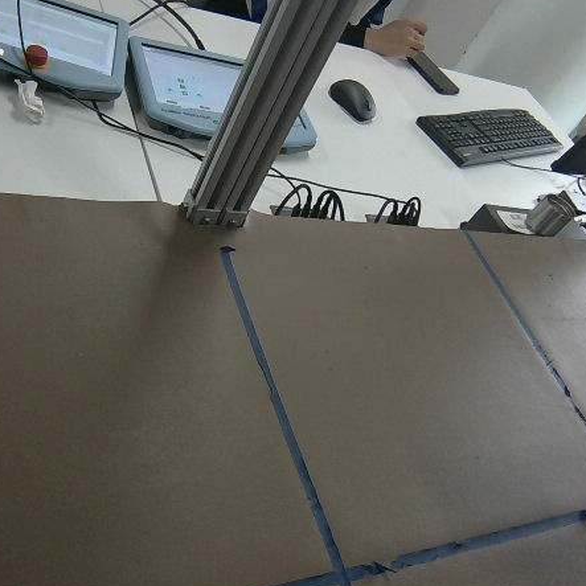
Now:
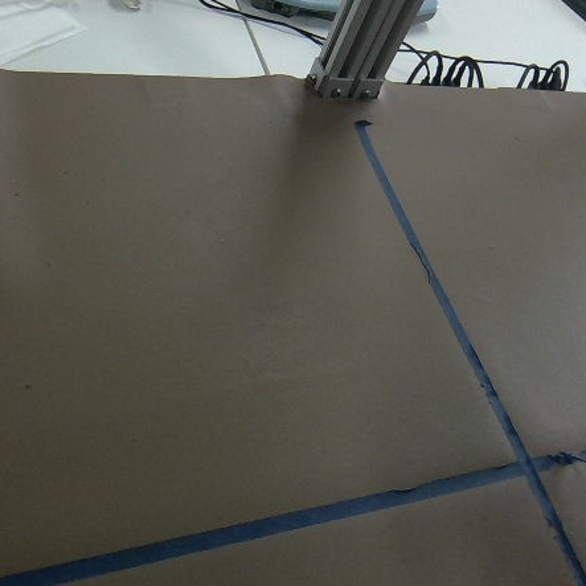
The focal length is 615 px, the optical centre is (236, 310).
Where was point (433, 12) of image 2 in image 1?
[312, 144]
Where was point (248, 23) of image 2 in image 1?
[143, 142]
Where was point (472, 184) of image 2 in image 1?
[321, 309]
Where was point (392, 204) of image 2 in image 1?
[245, 325]
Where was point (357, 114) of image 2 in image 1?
[223, 240]
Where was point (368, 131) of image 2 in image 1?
[231, 257]
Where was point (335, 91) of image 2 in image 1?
[203, 220]
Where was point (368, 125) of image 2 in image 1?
[232, 250]
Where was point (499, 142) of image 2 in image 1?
[349, 271]
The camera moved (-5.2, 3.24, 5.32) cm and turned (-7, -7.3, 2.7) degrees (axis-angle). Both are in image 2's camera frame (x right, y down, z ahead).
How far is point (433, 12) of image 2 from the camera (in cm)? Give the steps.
Same point in image 1: (312, 144)
Lens distortion: small
Without the rotation = (312, 144) rotated by (7, 7.3, -2.7) degrees = (388, 49)
Parallax in x = 388 - 433 = -45 px
Pixels from centre = 388 - 236 = 152 px
Depth = (focal length * move right - pixels from centre * move ahead) / parallax = (615 * (-5.2) - 152 * 5.32) / (-45) = (-3198 - 808.64) / (-45) = -4006.64 / (-45) = 89.0 cm
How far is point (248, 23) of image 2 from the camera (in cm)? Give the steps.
Same point in image 1: (143, 142)
Lens distortion: small
Without the rotation = (143, 142) rotated by (7, 7.3, -2.7) degrees = (210, 64)
Parallax in y = 64 - 23 = 41 px
Pixels from centre = 64 - 310 = -246 px
Depth = (focal length * move down - pixels from centre * move ahead) / parallax = (615 * 3.24 - (-246) * 5.32) / 41 = (1992.6 - (-1308.72)) / 41 = 3301.32 / 41 = 80.5 cm
